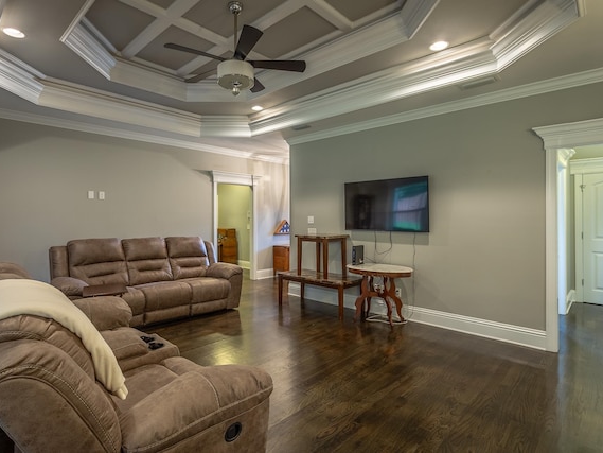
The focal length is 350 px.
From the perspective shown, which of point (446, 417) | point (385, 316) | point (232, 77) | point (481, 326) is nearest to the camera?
point (446, 417)

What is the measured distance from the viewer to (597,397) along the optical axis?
2.55 m

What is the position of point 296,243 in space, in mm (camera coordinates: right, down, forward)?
(-90, 285, 5878)

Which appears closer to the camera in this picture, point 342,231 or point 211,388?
point 211,388

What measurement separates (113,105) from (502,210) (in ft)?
16.1

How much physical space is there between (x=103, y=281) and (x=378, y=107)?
13.2 feet

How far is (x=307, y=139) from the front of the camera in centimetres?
555

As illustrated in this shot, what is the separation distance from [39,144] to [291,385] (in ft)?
14.8

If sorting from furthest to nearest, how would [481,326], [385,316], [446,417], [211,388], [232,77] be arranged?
[385,316], [481,326], [232,77], [446,417], [211,388]

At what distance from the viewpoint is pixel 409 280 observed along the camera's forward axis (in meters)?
4.45

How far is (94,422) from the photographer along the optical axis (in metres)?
1.04

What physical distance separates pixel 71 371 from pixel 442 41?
3564mm

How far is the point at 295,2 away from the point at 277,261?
5.39 metres

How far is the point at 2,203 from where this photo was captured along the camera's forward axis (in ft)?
14.1

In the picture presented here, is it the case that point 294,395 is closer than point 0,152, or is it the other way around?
point 294,395

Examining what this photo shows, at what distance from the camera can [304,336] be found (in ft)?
12.6

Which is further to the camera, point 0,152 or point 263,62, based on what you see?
point 0,152

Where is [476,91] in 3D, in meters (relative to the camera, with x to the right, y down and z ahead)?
(1.84, -1.42, 3.68)

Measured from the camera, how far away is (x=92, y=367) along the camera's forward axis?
4.23 ft

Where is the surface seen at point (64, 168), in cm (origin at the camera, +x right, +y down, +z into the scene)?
(-327, -80, 477)

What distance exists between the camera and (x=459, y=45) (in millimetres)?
3236

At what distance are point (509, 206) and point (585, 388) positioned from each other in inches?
69.4

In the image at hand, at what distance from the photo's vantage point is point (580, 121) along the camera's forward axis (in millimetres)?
3250
